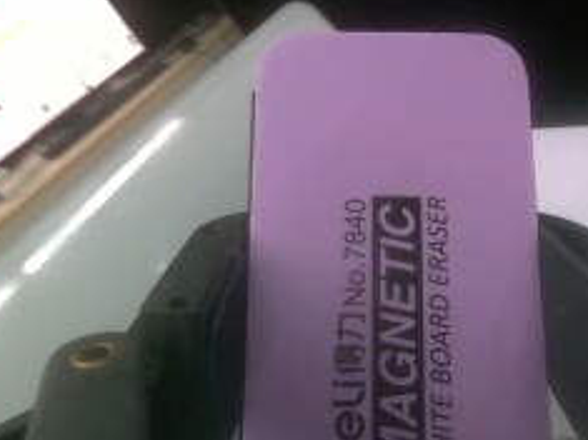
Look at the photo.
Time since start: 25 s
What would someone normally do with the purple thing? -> Wipe marks off a whiteboard
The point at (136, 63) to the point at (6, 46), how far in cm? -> approx. 32.0 centimetres
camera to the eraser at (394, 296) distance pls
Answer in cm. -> approx. 7.9 centimetres
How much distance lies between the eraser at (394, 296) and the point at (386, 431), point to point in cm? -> approx. 1.9 centimetres
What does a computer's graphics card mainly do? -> Renders images for the display
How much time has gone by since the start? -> 25 seconds
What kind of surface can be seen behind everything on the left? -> A pale, shiny, smooth surface
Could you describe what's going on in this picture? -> A purple Deli magnetic whiteboard eraser is seen up close, with dark gripper parts on either side of it. Behind it is a pale, glossy surface with a bright streak of reflected light, and a very bright white area shows in the top left corner.
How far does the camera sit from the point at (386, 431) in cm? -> approx. 7.5 centimetres
